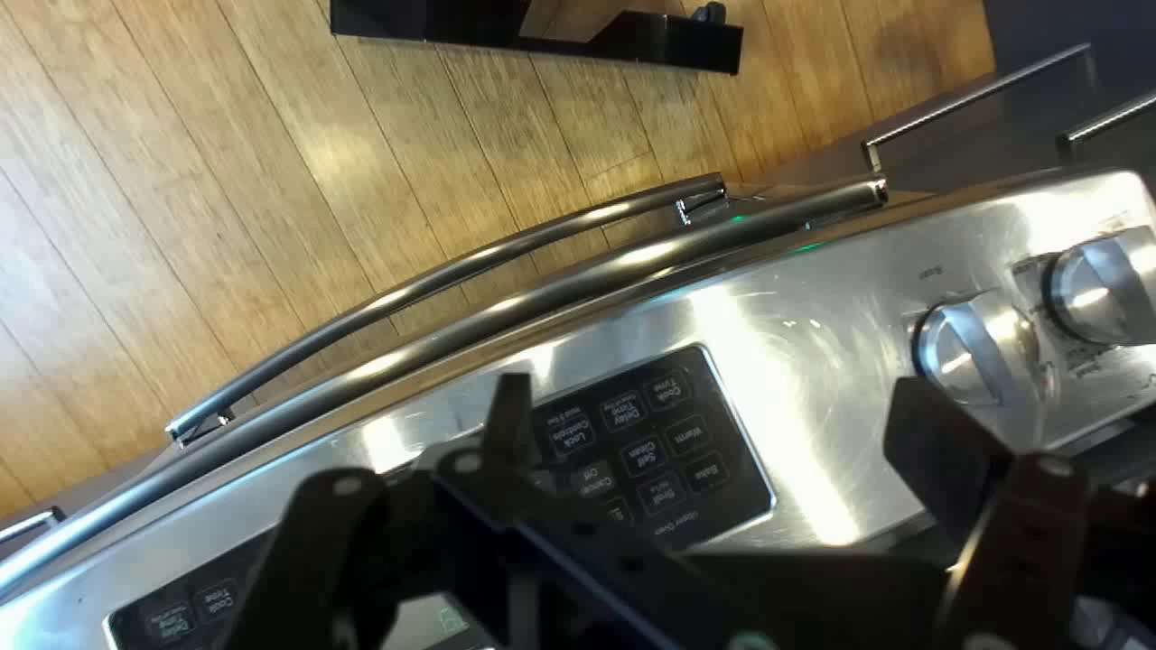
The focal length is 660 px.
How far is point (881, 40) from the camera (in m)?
1.198
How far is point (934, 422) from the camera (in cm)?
13.8
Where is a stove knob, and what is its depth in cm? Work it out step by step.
Pixel: (1102, 287)
Opposite edges: (1102, 237), (1102, 342)
Size in the image = 342 - 237 = 105 px
Real size: about 4.8 cm
Distance = focal length * real size / size in the image = 660 * 4.8 / 105 = 30.2 cm
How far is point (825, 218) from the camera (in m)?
0.406
